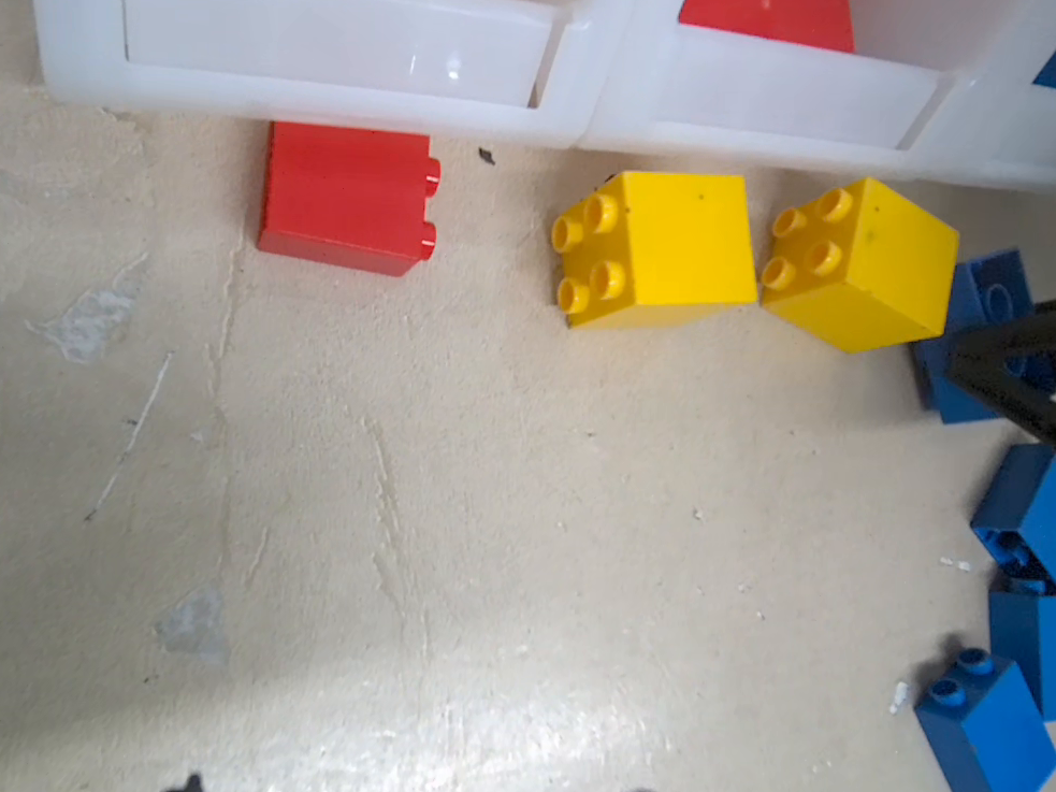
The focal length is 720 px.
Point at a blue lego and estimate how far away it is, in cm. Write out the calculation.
Location: (977, 711)
Opposite edges: (938, 760), (1039, 715)
Span in pixels = √((1039 − 938)² + (760 − 715)²) = 111 px
True span ≈ 3.5 cm
Depth = focal length × true span ÷ span in pixels = 720 × 3.5 ÷ 111 = 22.7 cm
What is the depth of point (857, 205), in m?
0.202
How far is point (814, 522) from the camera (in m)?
0.227
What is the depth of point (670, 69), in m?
0.165
